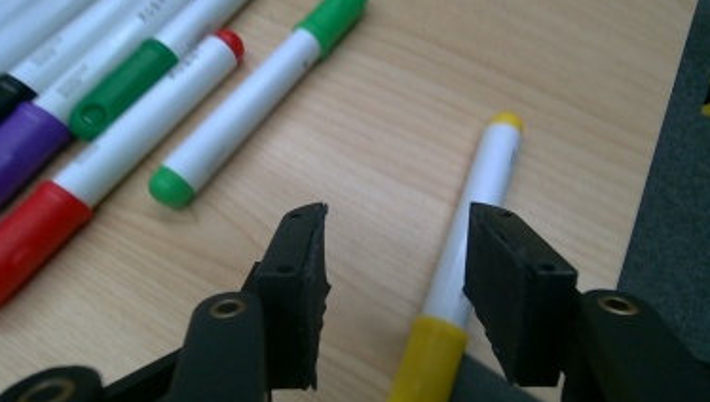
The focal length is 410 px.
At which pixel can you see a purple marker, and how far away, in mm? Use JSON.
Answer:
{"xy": [18, 154], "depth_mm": 143}

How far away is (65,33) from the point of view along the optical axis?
0.546 ft

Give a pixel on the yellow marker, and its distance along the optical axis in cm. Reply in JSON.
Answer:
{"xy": [454, 258], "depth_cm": 14.1}

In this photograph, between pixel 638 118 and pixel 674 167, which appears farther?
pixel 674 167

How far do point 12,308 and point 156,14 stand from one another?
124mm

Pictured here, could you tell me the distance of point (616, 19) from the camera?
21.4 centimetres

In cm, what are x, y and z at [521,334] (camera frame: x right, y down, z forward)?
(2.9, 2.3, 7.1)

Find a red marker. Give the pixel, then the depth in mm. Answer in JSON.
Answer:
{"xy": [103, 164], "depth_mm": 144}

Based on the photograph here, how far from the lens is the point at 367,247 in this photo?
0.495 feet

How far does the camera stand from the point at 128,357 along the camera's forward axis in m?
0.129

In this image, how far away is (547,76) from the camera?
0.636 feet

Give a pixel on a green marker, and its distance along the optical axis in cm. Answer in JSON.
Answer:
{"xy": [255, 88], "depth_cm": 16.5}

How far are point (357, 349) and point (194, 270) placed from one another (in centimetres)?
6.2

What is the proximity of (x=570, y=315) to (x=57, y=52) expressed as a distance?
0.194 m

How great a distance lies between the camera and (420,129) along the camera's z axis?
17.6cm

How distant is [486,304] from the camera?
0.282 ft

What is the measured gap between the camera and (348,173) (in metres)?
0.164

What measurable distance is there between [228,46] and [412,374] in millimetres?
144

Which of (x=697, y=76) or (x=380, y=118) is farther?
(x=697, y=76)

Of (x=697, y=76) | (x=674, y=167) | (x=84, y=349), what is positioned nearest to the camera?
(x=84, y=349)

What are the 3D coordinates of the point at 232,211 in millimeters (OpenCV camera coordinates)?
(-45, 4, 154)
